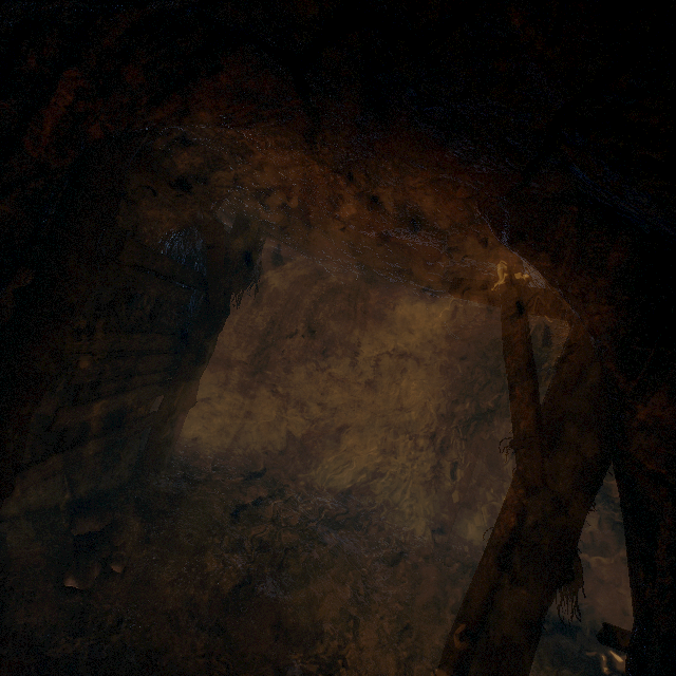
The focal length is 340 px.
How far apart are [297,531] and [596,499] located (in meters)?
6.26

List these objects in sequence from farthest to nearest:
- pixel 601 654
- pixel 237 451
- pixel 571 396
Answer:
pixel 237 451
pixel 601 654
pixel 571 396

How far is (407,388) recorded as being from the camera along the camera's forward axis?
7516mm

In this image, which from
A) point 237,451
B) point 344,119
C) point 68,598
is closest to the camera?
point 344,119

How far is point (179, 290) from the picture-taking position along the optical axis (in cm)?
461

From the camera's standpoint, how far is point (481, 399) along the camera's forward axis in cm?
734

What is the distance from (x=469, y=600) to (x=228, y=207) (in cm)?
578

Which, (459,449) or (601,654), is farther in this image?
(459,449)

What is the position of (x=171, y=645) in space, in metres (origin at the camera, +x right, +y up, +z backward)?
(-1.54, -2.84, -3.12)

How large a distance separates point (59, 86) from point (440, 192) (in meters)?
2.65

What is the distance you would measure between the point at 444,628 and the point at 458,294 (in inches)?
177

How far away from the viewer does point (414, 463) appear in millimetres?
7695

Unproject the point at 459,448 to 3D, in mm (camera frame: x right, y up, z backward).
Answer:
(2735, -2475, -7578)

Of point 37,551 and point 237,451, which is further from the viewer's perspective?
point 237,451

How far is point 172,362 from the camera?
5.31 metres

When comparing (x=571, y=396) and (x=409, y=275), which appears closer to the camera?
(x=571, y=396)

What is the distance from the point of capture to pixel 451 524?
7.02 m

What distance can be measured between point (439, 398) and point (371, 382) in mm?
1511

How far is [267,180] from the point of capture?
12.2 ft

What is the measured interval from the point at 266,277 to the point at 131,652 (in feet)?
20.5

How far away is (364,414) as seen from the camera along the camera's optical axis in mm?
7602

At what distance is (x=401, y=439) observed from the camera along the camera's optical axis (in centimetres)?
776

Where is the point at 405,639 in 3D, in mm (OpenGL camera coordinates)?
(846, -3806, -4266)
